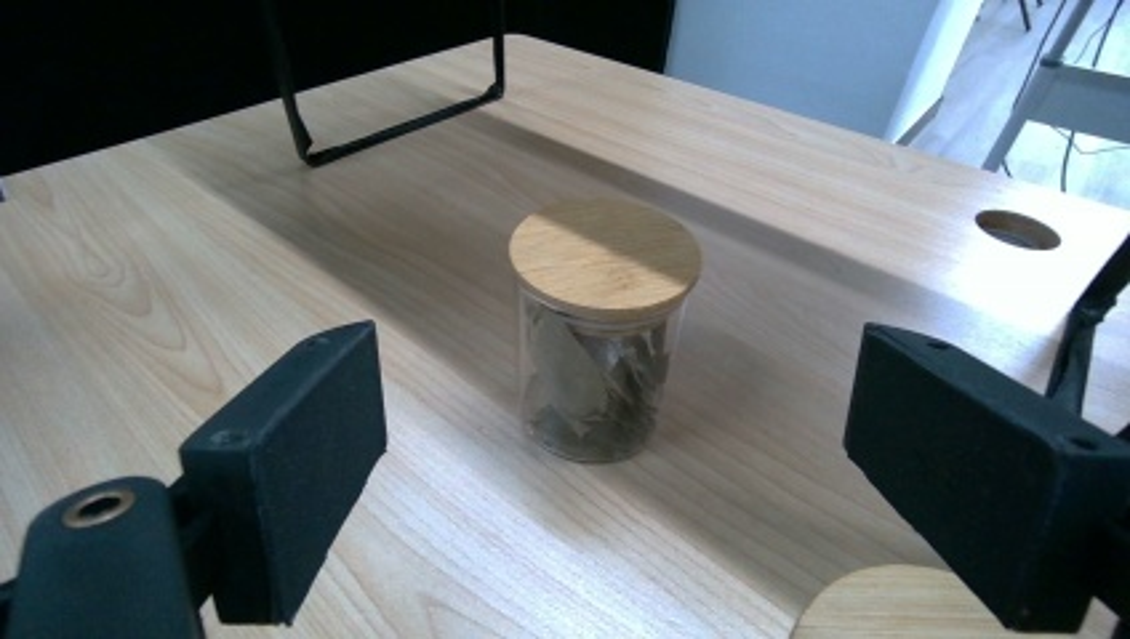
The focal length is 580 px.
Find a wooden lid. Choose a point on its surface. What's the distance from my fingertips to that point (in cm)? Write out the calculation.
Where the fingertips would meet: pixel (609, 352), depth ≈ 11.2 cm
Wooden lid: pixel (606, 259), depth ≈ 19.9 cm
Ahead = object depth - fingertip depth = 19.9 - 11.2 = 8.7 cm
Right of the fingertips ≈ 0.6 cm
Down from the fingertips ≈ -2.7 cm
Straight-line distance = √(ahead² + right² + down²) = √(8.7² + 0.6² + (-2.7)²) = 9.1 cm
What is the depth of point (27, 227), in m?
0.355
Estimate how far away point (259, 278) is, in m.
0.322
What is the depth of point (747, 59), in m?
1.715
